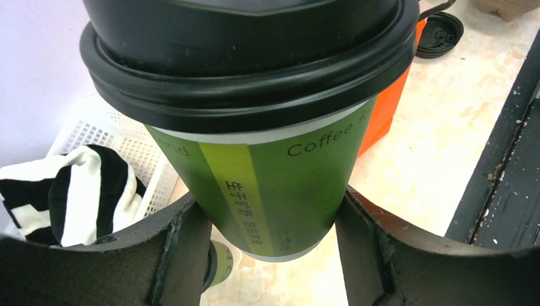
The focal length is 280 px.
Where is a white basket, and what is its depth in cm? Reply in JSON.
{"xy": [100, 127], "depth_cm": 58.9}
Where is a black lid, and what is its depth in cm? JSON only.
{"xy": [188, 37], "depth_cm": 4.5}
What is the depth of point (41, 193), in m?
0.468
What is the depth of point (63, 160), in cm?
47.1
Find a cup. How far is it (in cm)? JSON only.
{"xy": [255, 117], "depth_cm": 5.0}
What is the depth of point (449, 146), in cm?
44.4
